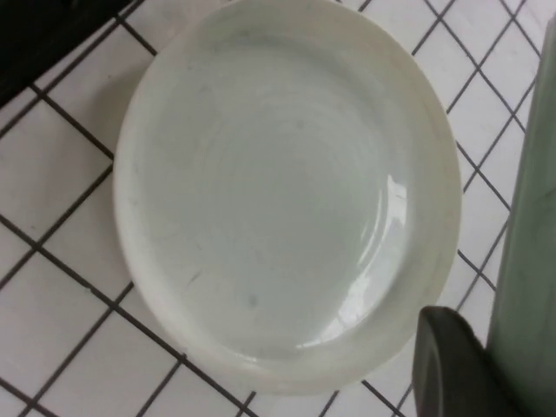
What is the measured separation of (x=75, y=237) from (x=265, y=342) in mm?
103

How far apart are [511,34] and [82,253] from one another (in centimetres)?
31.8

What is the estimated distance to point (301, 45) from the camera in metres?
0.275

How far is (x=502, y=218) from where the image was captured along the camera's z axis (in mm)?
357

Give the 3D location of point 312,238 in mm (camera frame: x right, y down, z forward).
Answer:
(17, 13, 281)

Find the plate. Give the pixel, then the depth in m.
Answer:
[287, 192], 0.276 m

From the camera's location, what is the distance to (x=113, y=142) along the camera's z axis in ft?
0.795

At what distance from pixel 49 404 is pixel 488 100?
0.314 metres

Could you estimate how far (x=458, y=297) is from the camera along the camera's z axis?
33.2 centimetres

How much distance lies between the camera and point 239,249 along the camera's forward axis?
262 millimetres

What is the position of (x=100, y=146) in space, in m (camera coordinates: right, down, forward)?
(-0.081, -0.030, 0.240)

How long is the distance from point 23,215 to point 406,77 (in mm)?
203

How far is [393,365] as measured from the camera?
1.007ft

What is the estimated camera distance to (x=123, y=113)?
24.6cm

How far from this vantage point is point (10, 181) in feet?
0.728
